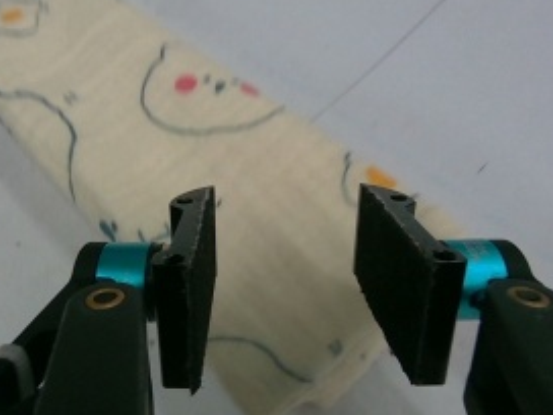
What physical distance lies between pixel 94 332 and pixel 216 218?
71 millimetres

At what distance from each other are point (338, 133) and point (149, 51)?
2.95 inches

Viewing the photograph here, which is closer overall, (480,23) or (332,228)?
(332,228)

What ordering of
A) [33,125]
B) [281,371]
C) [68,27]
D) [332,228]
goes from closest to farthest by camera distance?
[281,371]
[332,228]
[33,125]
[68,27]

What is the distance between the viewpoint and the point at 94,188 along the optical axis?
132 millimetres

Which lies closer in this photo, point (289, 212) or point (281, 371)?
point (281, 371)

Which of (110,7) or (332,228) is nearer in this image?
(332,228)

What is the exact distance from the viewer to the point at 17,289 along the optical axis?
150 mm

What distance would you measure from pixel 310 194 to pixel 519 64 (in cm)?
9.6

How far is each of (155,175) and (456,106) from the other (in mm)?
106

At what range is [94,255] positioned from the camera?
0.255 feet

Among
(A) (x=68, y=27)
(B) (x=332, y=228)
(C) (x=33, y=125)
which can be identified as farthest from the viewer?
(A) (x=68, y=27)

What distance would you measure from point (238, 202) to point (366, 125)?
0.196 feet

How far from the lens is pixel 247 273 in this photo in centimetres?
11.8

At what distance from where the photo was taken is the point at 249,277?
0.118 m

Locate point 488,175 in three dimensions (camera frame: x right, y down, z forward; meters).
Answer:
(0.067, -0.010, 0.146)

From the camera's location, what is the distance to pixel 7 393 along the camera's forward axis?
5.9cm

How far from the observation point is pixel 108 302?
0.217ft

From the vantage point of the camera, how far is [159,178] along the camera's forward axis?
0.440 ft

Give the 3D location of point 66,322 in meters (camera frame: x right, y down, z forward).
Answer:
(-0.030, 0.016, 0.060)

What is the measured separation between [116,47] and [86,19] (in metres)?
0.026

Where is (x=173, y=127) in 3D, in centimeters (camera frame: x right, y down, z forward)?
(-3.4, -2.6, 14.3)

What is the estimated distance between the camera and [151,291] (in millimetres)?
73
